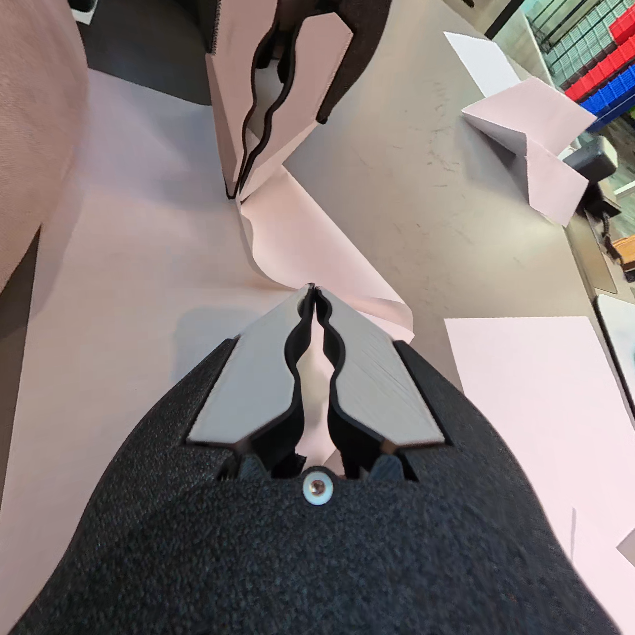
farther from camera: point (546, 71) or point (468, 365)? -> point (546, 71)
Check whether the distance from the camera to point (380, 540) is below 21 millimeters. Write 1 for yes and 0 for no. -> 0
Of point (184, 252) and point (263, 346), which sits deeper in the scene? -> point (184, 252)
